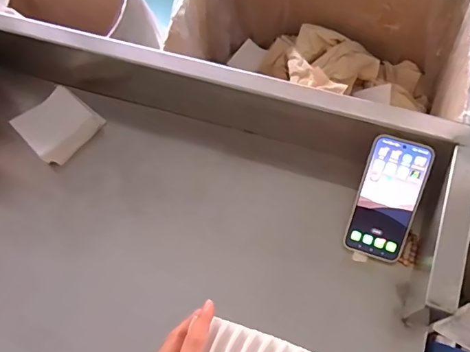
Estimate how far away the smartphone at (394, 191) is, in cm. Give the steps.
Opposite edges: (398, 137), (359, 260)
True size parallel to the image plane: about 16.5 cm
Size in the image = sqrt((398 - 359)^2 + (260 - 137)^2) = 129 px
Focal length: about 430 px
Distance = focal length * true size / size in the image = 430 * 16.5 / 129 = 55.0 cm
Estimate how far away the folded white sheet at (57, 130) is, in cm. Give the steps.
Opposite edges: (31, 148), (81, 100)
True size parallel to the image plane: about 10.5 cm
Size in the image = sqrt((81 - 31)^2 + (148 - 100)^2) = 69 px
Distance = focal length * true size / size in the image = 430 * 10.5 / 69 = 65.4 cm
